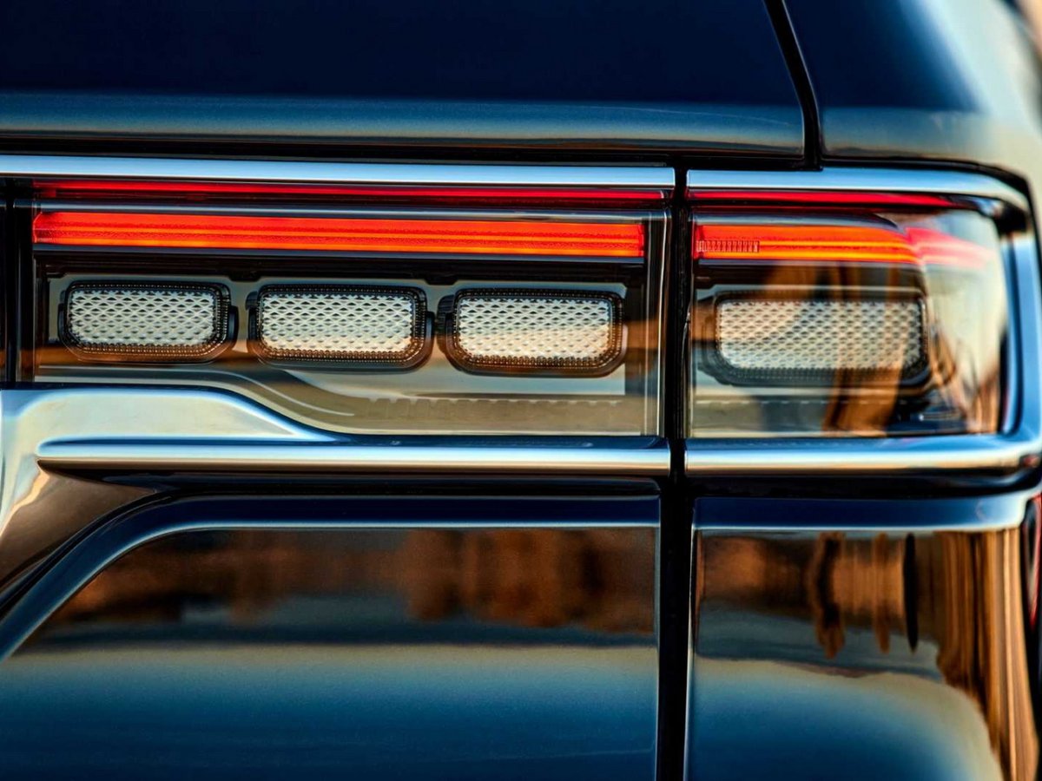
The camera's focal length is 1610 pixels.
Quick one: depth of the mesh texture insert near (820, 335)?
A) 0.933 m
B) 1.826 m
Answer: A
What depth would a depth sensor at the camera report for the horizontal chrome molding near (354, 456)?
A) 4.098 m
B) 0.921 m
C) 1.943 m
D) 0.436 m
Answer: B
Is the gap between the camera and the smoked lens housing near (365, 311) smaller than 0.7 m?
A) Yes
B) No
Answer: B
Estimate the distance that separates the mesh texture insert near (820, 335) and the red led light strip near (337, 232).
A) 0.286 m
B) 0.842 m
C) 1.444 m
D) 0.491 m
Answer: A
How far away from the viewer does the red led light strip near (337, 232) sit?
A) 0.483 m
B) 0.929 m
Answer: B
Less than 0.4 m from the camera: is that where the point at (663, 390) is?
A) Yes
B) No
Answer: B
